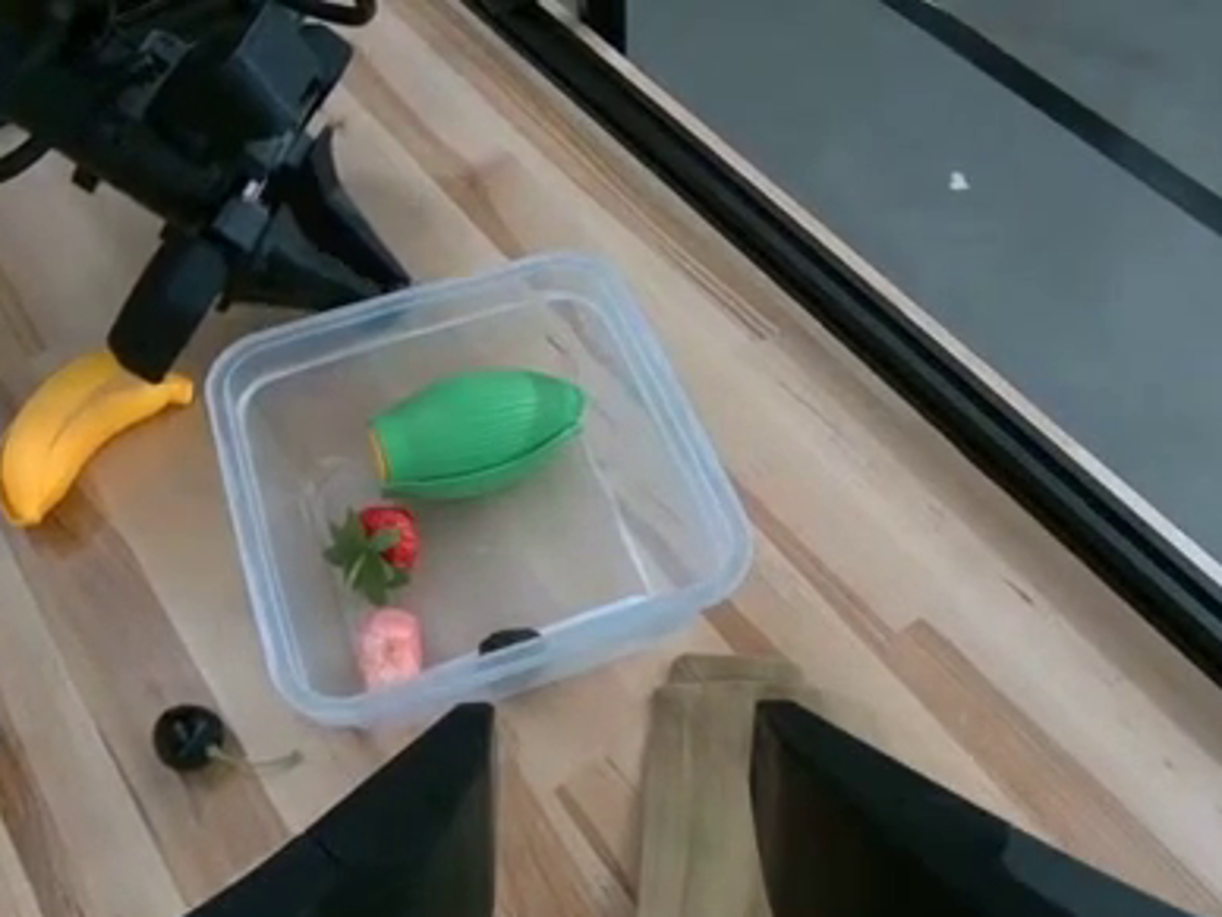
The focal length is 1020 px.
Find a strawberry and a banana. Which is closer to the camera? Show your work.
Strawberry: at (376, 546), depth ≈ 39.4 cm
Banana: at (89, 398), depth ≈ 44.2 cm
Compare the depths: 39.4 < 44.2
Closer: strawberry
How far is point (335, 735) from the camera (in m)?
0.390
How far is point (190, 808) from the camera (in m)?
0.379
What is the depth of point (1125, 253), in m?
1.651
